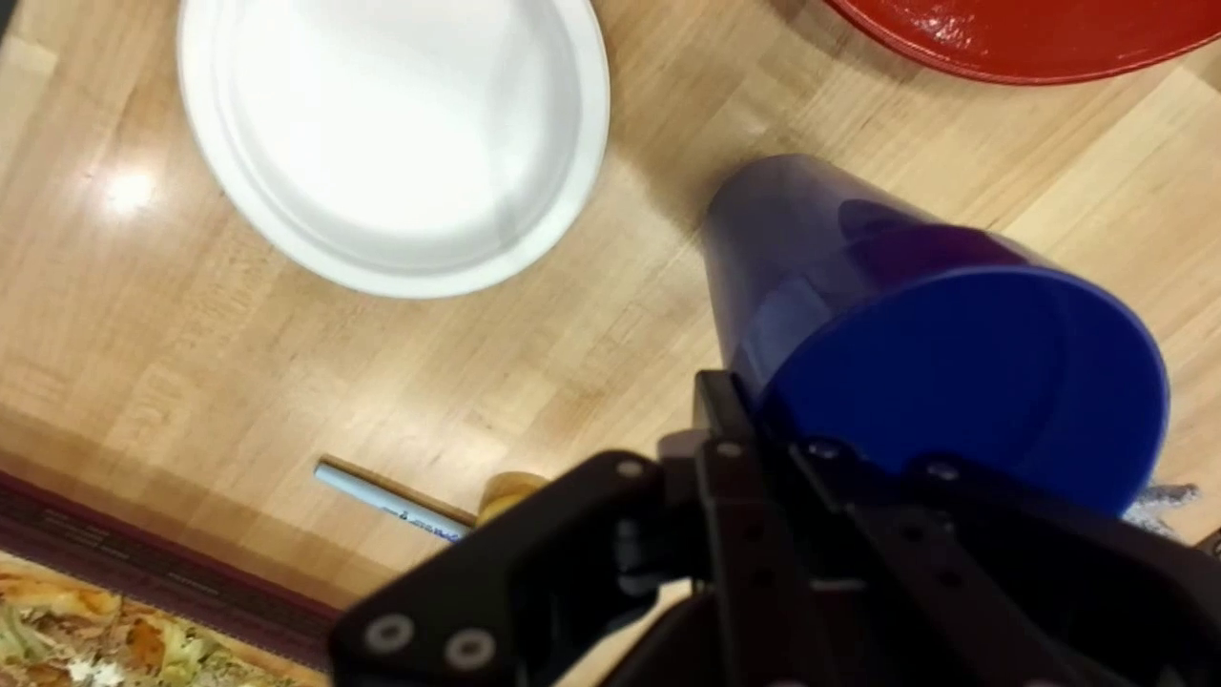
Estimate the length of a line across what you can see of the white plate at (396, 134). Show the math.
Real size: about 15.0 cm
Edge pixels: (199, 149), (604, 149)
Size in the image = 604 - 199 = 405 px
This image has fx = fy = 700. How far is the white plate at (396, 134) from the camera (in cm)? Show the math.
Depth = focal length * real size / size in the image = 700 * 15.0 / 405 = 25.9 cm
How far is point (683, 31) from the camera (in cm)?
26.5
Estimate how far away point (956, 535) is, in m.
0.11
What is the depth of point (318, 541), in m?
0.37
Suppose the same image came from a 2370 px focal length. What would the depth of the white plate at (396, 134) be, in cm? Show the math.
Depth = focal length * real size / size in the image = 2370 * 15.0 / 405 = 87.8 cm
